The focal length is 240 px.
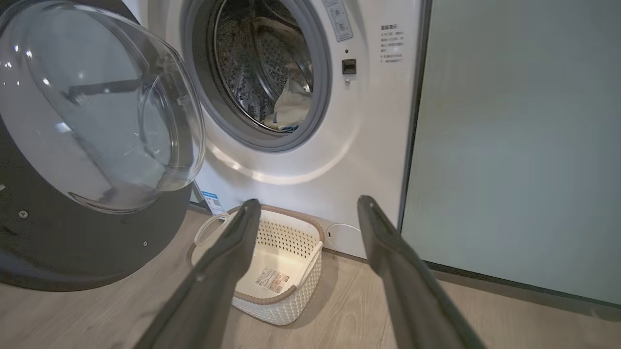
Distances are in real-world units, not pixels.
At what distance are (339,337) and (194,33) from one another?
683 millimetres

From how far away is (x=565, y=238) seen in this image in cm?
36.6

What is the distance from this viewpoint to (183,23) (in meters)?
0.449

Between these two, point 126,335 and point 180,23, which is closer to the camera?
point 180,23

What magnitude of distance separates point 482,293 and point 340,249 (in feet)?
1.099

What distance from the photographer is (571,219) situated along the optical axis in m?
0.345

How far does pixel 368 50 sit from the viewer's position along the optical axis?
33.2cm

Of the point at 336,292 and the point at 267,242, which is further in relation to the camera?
the point at 267,242

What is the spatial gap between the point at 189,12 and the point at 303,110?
0.310 metres

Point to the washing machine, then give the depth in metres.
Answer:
(368, 135), 0.406 metres

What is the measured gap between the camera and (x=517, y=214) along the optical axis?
1.238ft

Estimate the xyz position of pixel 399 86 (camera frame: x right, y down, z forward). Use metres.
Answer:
(0.131, -0.125, 0.340)

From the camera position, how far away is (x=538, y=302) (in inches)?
19.22

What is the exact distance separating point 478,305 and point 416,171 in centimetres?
36.1

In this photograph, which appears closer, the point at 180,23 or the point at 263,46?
the point at 180,23

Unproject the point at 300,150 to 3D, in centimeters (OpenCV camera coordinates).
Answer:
(-1.8, -4.9, 51.5)

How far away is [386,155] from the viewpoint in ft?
1.352

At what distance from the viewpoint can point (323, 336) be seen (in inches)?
19.48
